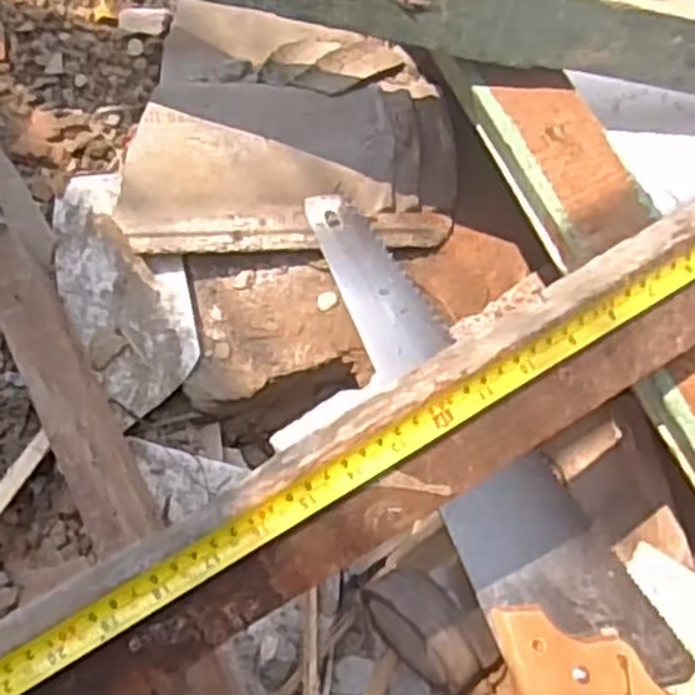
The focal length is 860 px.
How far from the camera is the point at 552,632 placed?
1.851ft

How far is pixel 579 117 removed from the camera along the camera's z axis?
1.823ft

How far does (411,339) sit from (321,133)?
0.20 meters

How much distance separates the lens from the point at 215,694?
0.51 metres

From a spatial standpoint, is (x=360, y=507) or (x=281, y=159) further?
(x=281, y=159)

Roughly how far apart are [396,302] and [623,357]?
0.21 meters

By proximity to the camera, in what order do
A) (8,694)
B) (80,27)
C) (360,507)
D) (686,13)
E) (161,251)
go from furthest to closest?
1. (80,27)
2. (161,251)
3. (686,13)
4. (360,507)
5. (8,694)

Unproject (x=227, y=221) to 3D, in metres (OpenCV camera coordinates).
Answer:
(-0.096, -0.101, 0.681)

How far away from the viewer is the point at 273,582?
16.00 inches

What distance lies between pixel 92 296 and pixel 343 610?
314 mm

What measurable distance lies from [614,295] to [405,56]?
0.40m

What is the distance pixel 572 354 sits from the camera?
0.44 m

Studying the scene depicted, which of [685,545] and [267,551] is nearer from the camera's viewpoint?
[267,551]

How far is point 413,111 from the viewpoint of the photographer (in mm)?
725

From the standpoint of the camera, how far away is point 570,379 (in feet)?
1.46

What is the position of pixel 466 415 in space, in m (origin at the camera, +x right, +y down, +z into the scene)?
(0.057, 0.033, 0.422)

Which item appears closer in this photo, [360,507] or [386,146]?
[360,507]

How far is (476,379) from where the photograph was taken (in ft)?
1.39

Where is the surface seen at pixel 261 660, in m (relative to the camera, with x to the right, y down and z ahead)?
(-0.062, 0.224, 0.629)

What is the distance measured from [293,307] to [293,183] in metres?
0.10

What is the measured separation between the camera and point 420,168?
2.358ft

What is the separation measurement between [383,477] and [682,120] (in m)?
0.34

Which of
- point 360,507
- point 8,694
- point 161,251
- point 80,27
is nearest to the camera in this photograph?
point 8,694
